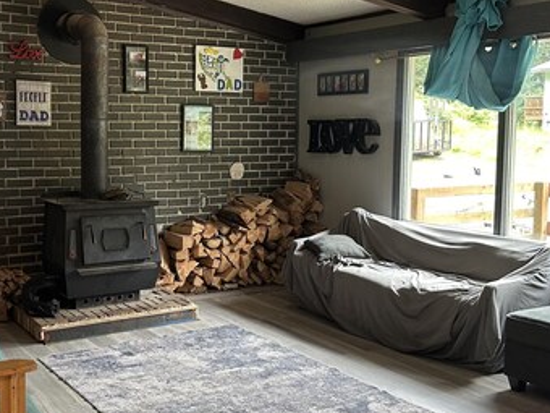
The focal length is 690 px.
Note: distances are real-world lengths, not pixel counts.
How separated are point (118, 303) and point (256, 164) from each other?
2.12 m

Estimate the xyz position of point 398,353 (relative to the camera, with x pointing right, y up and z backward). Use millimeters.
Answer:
(781, -940, -4585)

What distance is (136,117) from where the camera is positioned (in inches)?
224

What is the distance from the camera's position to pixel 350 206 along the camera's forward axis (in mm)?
6288

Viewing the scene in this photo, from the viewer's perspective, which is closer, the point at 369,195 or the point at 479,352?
the point at 479,352

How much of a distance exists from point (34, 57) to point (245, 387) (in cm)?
300

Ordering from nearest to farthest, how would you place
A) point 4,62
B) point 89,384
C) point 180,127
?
point 89,384 → point 4,62 → point 180,127

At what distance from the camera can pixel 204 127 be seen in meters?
6.10

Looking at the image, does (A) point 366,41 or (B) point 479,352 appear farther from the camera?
(A) point 366,41

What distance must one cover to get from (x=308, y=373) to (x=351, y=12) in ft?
10.5

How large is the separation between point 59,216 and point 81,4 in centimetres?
178

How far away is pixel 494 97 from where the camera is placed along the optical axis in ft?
16.1

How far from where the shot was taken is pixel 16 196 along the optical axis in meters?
5.15

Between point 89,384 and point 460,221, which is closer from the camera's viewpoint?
point 89,384

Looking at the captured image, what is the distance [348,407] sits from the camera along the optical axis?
362cm

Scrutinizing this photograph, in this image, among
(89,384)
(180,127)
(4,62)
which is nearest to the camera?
(89,384)

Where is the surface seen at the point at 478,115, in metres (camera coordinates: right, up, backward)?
(1.50, 0.68, -5.32)

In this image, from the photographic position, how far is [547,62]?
190 inches

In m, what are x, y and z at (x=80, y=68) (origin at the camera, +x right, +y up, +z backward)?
(-1.54, 1.09, -5.28)

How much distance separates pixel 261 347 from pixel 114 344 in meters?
0.96

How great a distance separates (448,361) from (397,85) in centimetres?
237

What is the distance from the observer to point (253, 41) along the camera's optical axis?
20.9 ft

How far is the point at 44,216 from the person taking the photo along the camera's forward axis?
16.7ft
